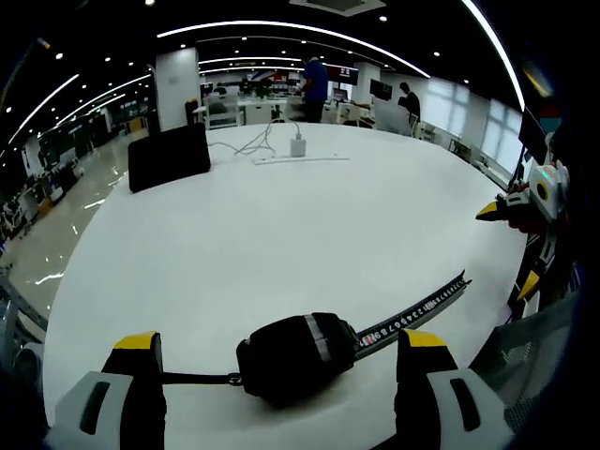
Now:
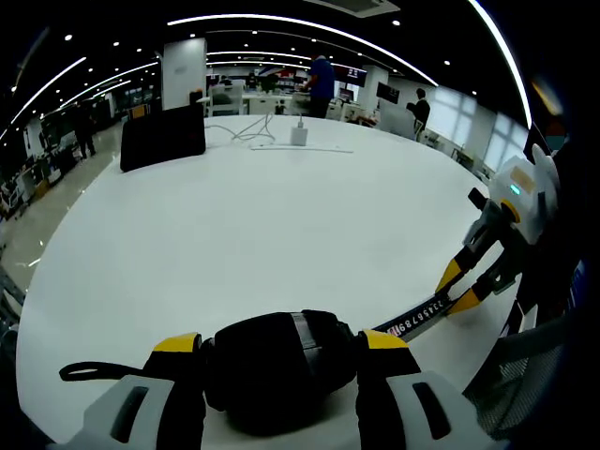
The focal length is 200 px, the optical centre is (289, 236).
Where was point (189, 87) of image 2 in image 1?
[184, 97]
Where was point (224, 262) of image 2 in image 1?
[243, 276]
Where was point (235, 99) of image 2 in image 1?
[231, 107]
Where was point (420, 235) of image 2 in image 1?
[417, 237]
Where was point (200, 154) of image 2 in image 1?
[205, 172]
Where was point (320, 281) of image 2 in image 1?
[327, 287]
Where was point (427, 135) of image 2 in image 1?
[423, 127]
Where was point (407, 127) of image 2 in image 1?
[402, 123]
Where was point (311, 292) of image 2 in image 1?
[321, 297]
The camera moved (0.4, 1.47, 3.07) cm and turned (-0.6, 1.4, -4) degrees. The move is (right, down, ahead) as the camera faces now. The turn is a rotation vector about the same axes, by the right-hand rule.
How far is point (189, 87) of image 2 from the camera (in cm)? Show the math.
Match in image 1: (184, 97)
Lens distortion: too large to triangulate
Depth ≈ 317.6 cm
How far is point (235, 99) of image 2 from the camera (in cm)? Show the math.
Match in image 1: (231, 107)
Lens distortion: too large to triangulate
Depth ≈ 216.2 cm
